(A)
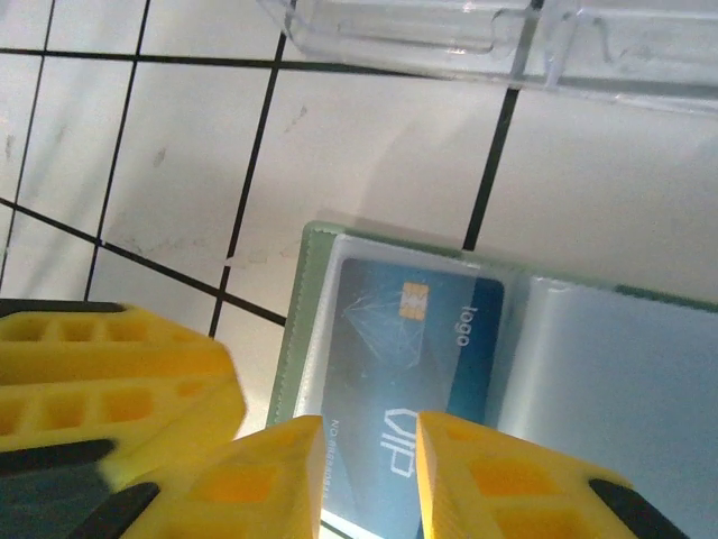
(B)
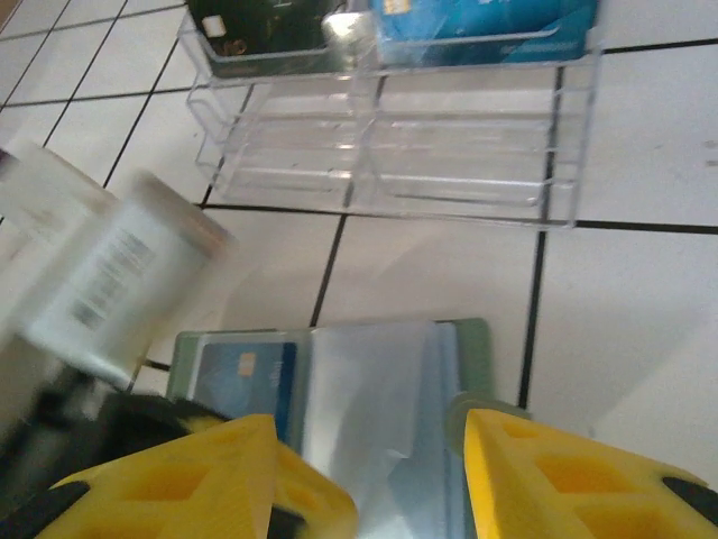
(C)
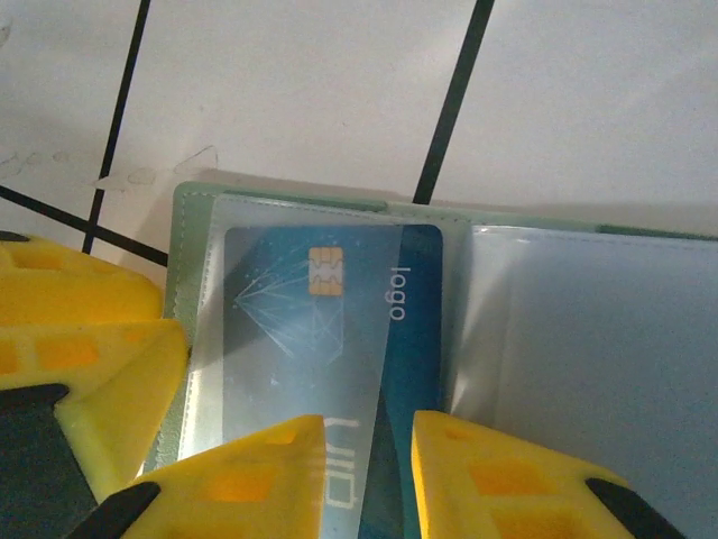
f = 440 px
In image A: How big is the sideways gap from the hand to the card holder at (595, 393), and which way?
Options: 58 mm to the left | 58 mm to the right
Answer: 58 mm to the right
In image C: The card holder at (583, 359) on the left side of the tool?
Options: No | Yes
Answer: No
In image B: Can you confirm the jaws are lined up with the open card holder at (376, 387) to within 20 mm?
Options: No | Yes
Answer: No
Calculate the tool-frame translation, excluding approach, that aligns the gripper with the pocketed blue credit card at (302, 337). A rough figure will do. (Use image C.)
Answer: 15 mm to the left, 13 mm up.
